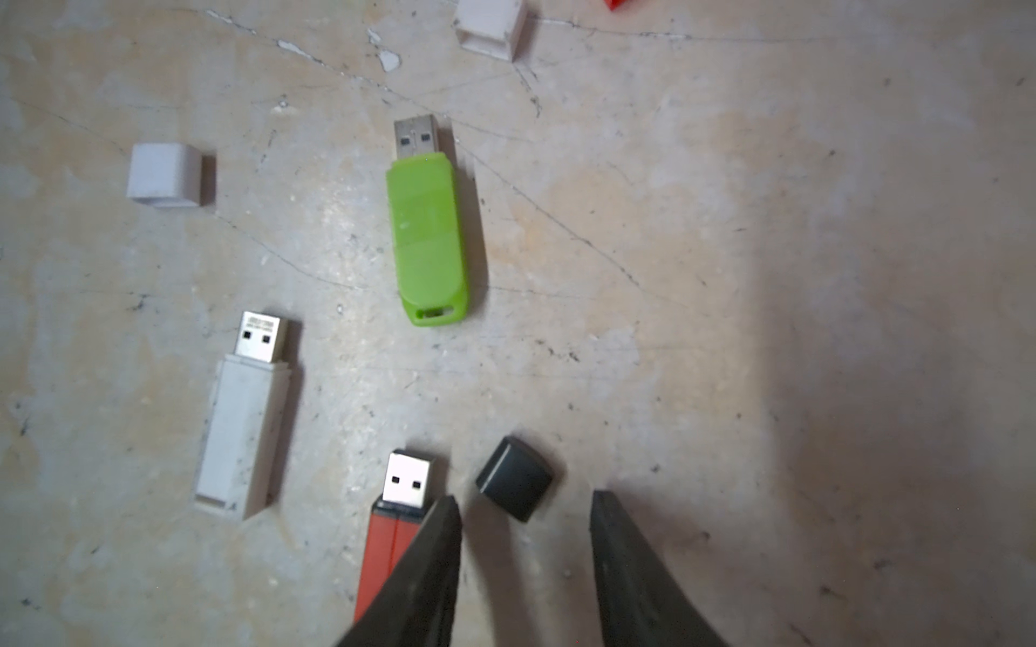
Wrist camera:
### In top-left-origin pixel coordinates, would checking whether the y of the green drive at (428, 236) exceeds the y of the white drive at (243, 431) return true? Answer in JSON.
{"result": "no"}

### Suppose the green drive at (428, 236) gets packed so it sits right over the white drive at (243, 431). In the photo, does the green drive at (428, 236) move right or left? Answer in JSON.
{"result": "left"}

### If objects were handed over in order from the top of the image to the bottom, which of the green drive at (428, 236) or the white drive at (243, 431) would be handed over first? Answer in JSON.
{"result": "the green drive"}

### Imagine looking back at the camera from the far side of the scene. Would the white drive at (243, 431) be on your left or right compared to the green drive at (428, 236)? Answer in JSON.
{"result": "right"}

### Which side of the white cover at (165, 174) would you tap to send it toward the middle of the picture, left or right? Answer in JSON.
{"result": "left"}

